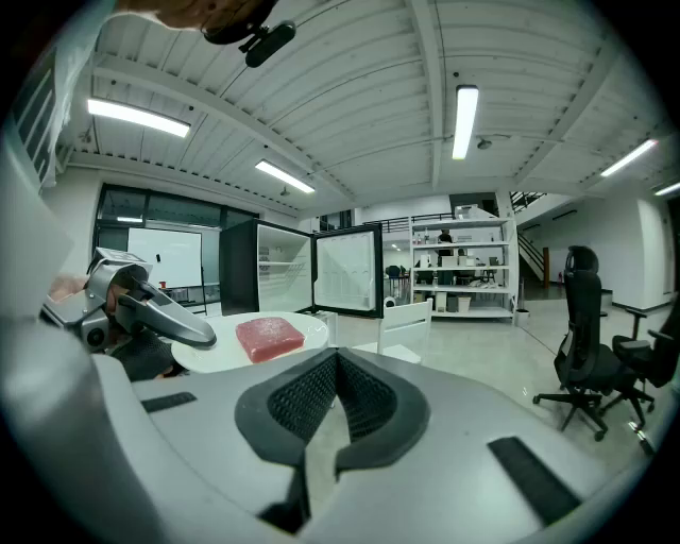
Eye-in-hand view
[request] How far do you reckon point x=439, y=278 is from the black fridge at x=256, y=265?
(A) 4.5 ft
(B) 11.8 ft
(C) 7.2 ft
[reply] B
[request] Camera-to-black fridge at x=256, y=265 range?
(A) 9.0 ft
(B) 4.3 ft
(C) 2.0 ft
[reply] C
[request] the depth at point x=463, y=346?
(A) 5.4 ft
(B) 2.5 ft
[reply] A
[request] What's the distance to point x=439, y=278 from the camera position?
(A) 2.5 ft
(B) 5.0 ft
(C) 10.4 ft
[reply] C
[request] Determine the additional camera distance of point x=309, y=218 over point x=329, y=390.
(A) 7.8 ft
(B) 14.2 ft
(C) 25.7 ft
(D) 46.6 ft
[reply] B
[request] What's the depth of point x=449, y=321 in this frame?
(A) 3.8 ft
(B) 8.3 ft
[reply] B
[request] Range to point x=215, y=156?
(A) 1.4 ft
(B) 0.6 ft
(C) 2.9 ft
(D) 6.1 ft
[reply] D
[request] How far is point x=254, y=252 from where the picture was taken?
(A) 2.0 ft
(B) 1.1 ft
[reply] A
